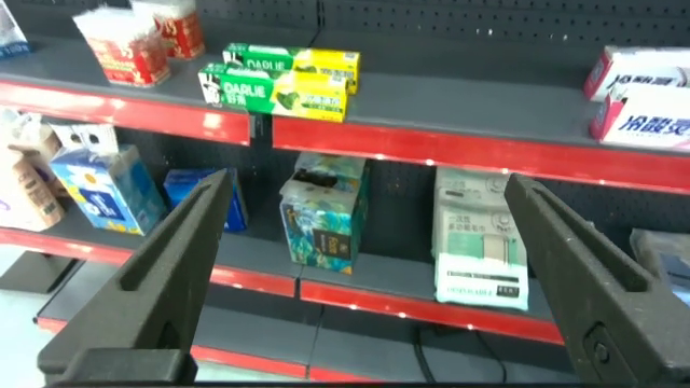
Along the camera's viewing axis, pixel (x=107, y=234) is 30 inches out.
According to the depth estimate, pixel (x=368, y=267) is 29 inches from the camera.
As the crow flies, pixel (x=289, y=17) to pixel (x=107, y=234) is 23 inches.
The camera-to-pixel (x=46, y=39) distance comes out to 23 inches.
